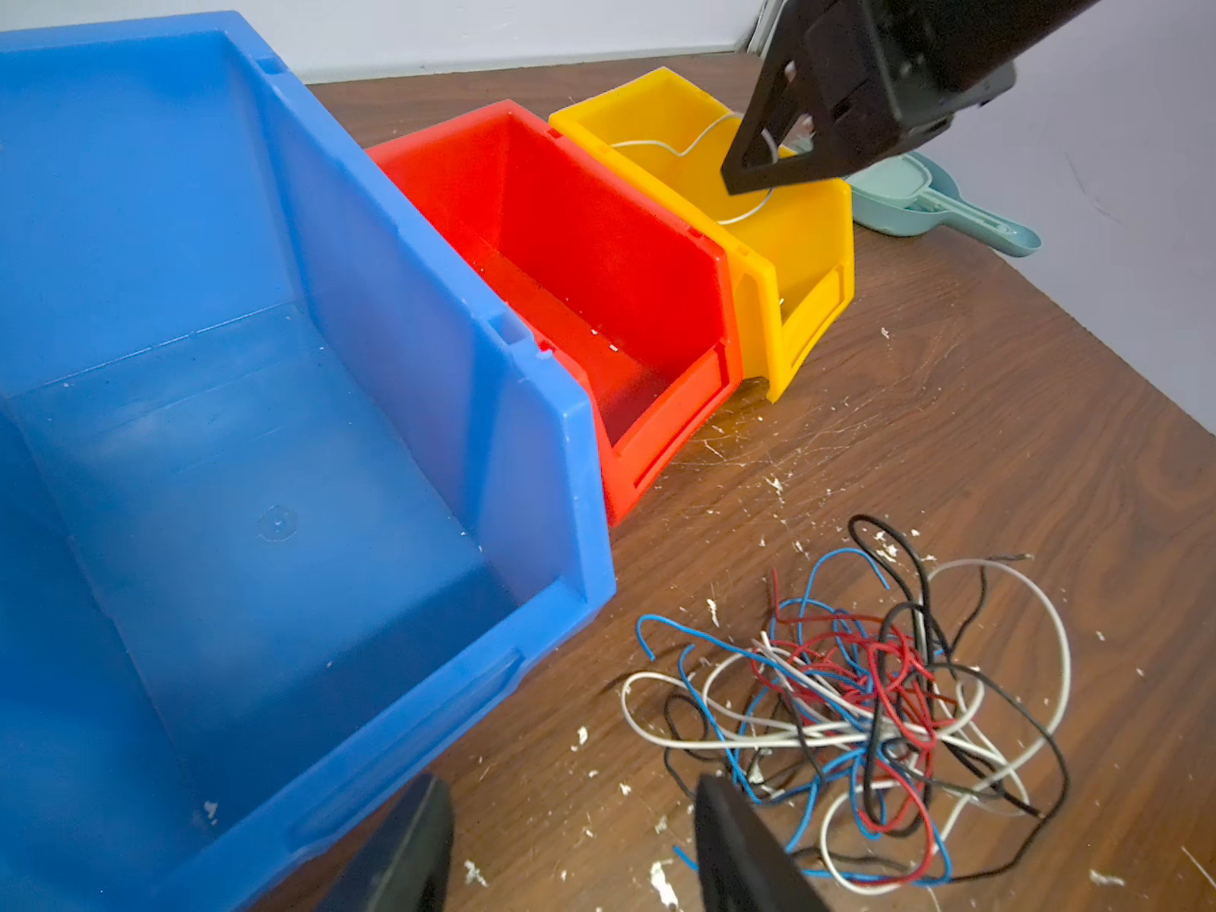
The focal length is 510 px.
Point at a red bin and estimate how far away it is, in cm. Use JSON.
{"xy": [613, 280], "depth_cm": 28.7}
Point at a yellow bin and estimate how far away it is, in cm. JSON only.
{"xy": [653, 128], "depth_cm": 33.9}
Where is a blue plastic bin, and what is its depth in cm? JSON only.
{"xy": [223, 514], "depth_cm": 21.8}
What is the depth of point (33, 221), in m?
0.190
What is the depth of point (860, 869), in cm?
20.5
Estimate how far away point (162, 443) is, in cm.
22.7
